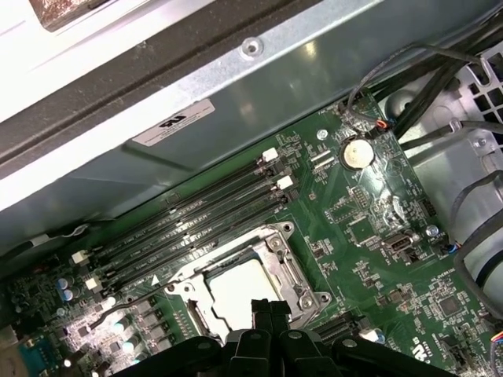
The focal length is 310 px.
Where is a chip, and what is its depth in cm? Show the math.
Pixel: (449, 305)
Edge pixels: (441, 310), (458, 301)
Apparent span = sqrt((458 - 441)^2 + (310 - 301)^2) = 19 px
Physical span: about 1.3 cm
Depth = focal length * physical span / apparent span = 310 * 1.3 / 19 = 21.2 cm
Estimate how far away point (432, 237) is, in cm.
21.4
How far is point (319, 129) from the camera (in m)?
0.218
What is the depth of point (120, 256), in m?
0.225
